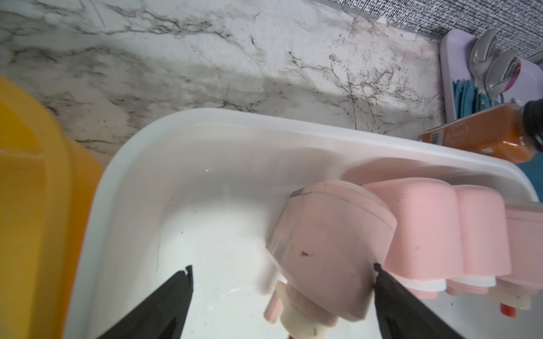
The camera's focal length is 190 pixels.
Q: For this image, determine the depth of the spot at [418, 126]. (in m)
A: 0.241 metres.
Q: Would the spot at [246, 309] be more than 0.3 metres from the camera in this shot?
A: No.
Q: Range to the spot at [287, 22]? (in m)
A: 0.200 metres.
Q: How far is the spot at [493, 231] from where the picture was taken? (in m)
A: 0.139 metres.
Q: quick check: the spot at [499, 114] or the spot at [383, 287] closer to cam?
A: The spot at [383, 287].
